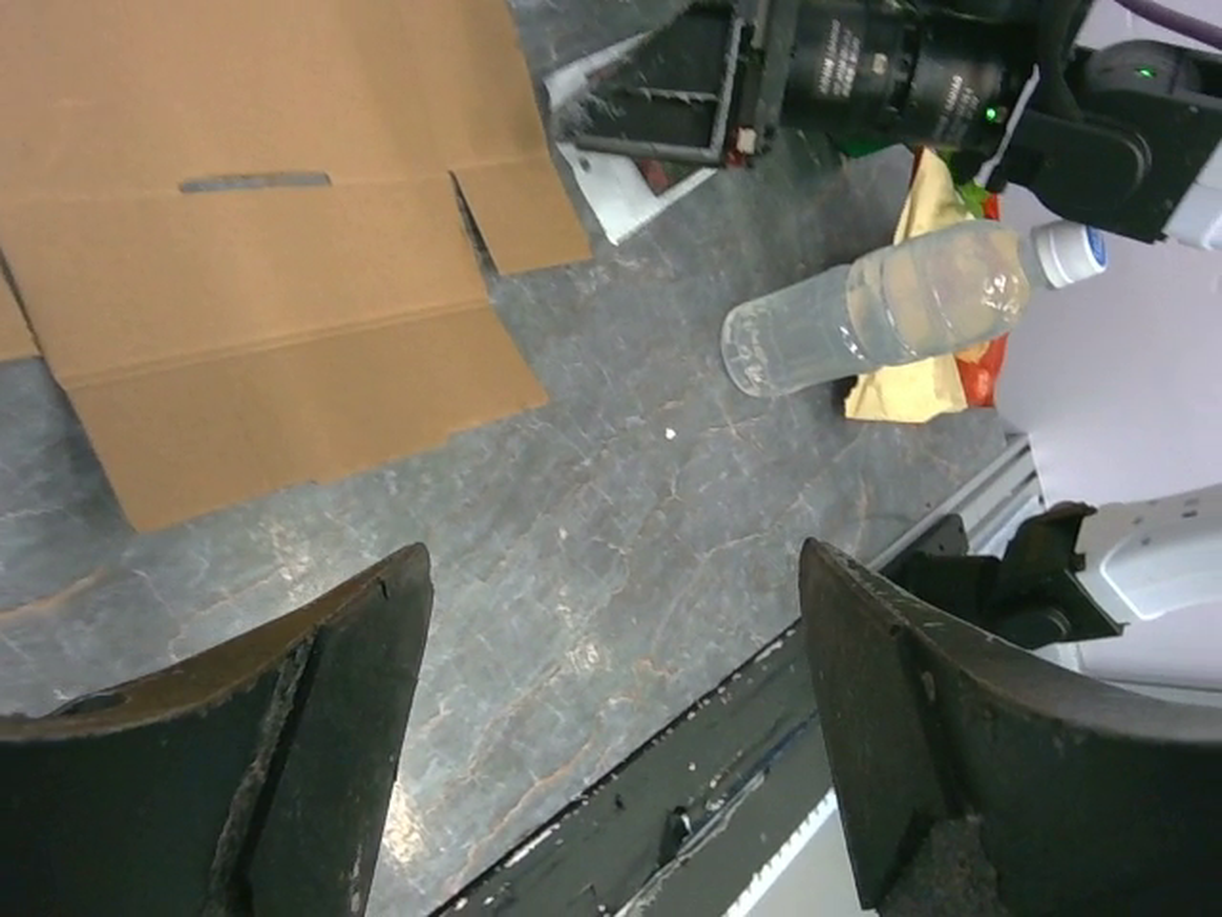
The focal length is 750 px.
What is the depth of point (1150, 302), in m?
0.680
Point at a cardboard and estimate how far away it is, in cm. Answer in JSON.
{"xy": [235, 239], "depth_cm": 29.1}
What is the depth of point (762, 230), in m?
0.524
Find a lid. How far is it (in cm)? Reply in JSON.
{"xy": [1072, 249], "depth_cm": 33.8}
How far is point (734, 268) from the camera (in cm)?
49.8
